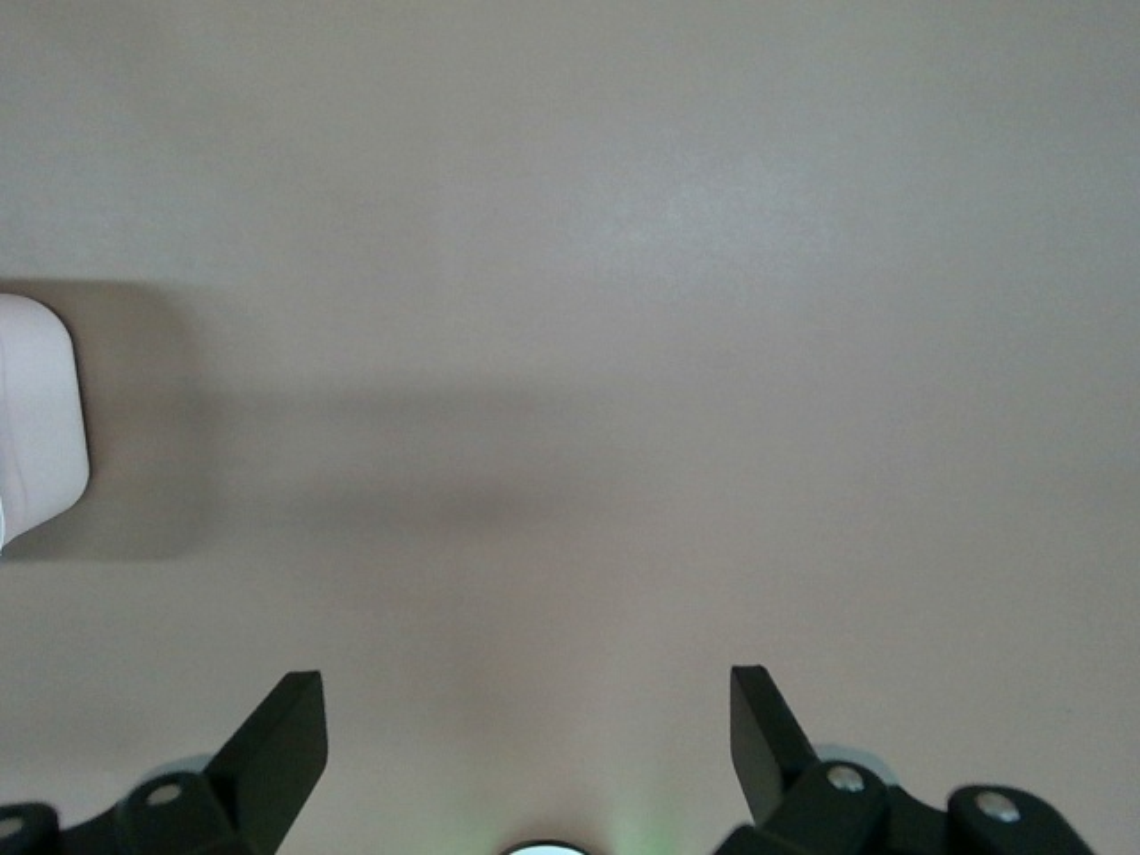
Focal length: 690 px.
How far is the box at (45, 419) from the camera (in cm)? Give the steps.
Physical span ≈ 18.3 cm
Endpoints: (45, 305), (45, 522)
Apparent span = 522 - 305 = 217 px
Depth = focal length × physical span / apparent span = 690 × 18.3 / 217 = 58.2 cm
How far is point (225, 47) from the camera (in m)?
0.556
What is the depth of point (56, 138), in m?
0.573
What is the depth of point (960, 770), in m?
0.683
